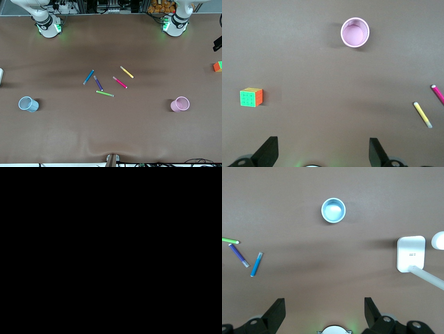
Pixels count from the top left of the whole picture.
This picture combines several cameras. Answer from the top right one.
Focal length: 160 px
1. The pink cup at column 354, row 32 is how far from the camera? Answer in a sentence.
From the lens, the pink cup at column 354, row 32 is about 58.1 cm away.
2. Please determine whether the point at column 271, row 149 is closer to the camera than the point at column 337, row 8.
Yes.
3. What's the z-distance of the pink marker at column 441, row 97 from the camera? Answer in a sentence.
The pink marker at column 441, row 97 has a depth from the camera of 60.9 cm.
